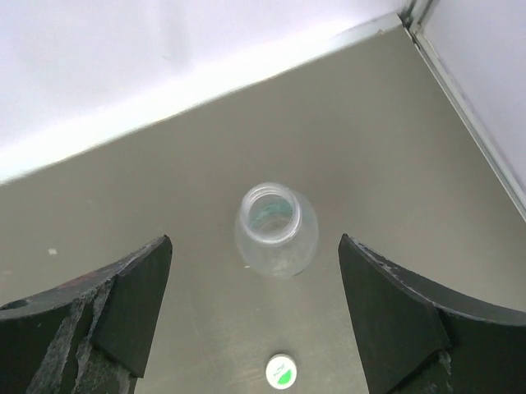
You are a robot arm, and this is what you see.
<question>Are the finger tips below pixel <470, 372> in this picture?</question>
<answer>no</answer>
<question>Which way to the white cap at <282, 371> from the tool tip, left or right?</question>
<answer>right</answer>
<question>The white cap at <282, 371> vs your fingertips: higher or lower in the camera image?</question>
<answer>lower</answer>
